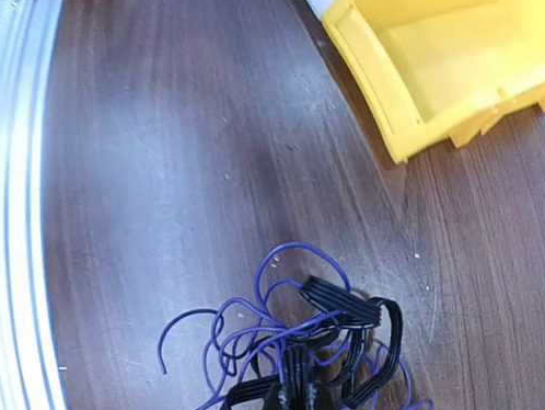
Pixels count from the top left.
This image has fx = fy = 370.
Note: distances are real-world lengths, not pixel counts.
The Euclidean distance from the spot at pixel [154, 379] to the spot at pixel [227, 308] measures 3 in.
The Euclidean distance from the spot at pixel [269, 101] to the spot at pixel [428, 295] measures 7 in.
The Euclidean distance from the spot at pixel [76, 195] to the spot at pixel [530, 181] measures 14 in.
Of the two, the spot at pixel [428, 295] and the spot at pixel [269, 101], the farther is the spot at pixel [269, 101].
